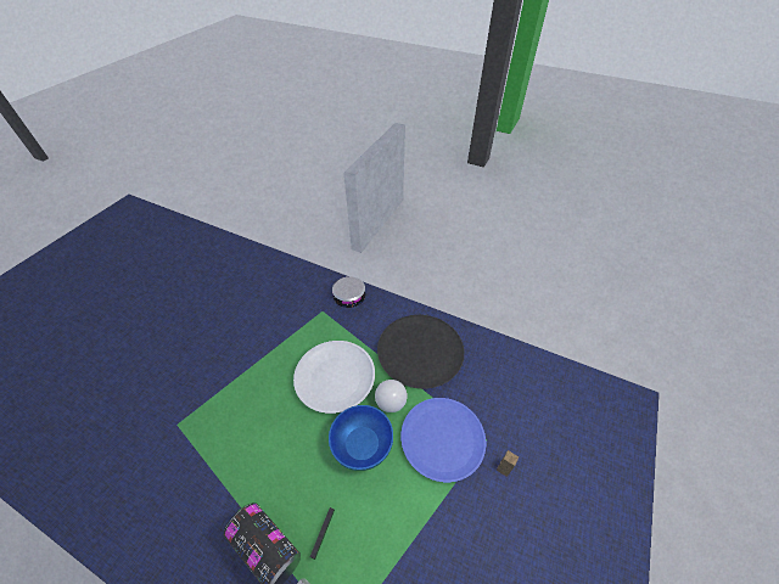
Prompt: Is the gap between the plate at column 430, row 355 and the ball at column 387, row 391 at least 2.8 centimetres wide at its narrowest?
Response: no

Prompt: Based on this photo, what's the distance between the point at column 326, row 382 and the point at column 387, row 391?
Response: 15.8 centimetres

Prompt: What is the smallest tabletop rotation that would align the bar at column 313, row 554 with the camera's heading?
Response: 19 deg

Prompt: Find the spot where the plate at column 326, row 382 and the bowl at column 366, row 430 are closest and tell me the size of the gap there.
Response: 1.1 centimetres

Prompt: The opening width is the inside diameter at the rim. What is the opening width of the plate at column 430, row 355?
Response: 19.7 centimetres

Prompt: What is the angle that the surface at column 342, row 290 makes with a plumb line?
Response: 89 deg

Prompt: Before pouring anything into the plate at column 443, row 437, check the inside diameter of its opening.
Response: 16.0 centimetres

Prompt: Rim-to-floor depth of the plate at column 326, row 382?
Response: 2.0 centimetres

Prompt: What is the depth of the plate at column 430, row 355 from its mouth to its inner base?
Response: 1.1 centimetres

